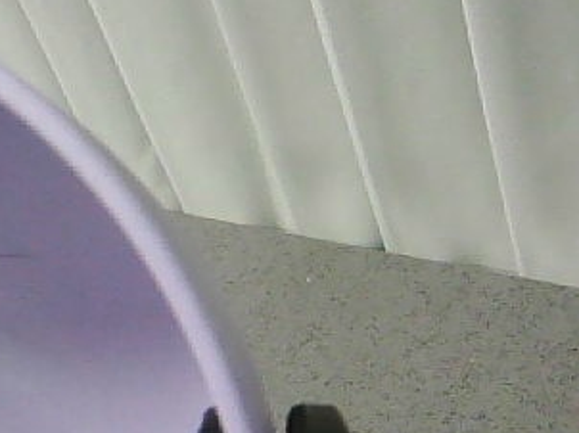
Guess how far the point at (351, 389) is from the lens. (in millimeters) 720
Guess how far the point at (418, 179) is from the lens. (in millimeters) 787
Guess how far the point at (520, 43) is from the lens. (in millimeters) 641
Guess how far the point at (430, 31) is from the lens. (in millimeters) 696
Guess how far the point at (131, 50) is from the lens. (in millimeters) 910
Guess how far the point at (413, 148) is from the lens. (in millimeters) 771
